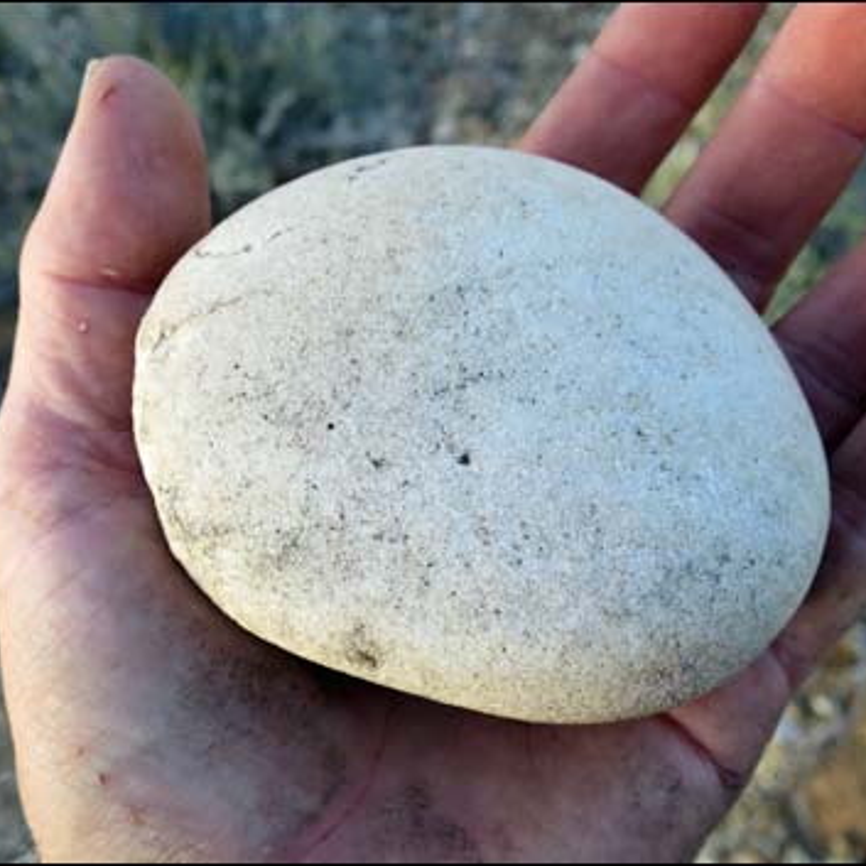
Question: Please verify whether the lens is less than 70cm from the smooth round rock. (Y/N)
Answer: Y

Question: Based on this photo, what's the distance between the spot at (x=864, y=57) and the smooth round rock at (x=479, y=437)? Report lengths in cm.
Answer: 13.8cm

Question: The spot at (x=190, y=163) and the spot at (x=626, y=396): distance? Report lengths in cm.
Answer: 8.7cm

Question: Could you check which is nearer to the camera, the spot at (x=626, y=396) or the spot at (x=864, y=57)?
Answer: the spot at (x=626, y=396)

